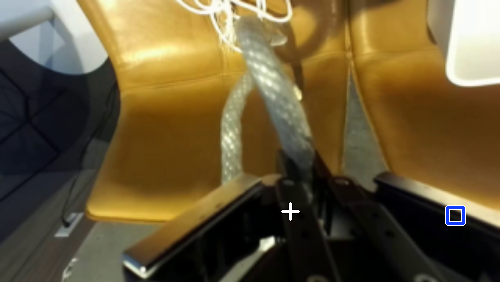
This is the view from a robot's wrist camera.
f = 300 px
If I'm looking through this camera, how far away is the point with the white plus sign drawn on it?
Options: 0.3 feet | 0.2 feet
0.3 feet
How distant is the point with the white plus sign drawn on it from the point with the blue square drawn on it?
0.2 feet
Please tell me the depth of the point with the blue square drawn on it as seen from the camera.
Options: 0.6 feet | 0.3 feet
0.3 feet
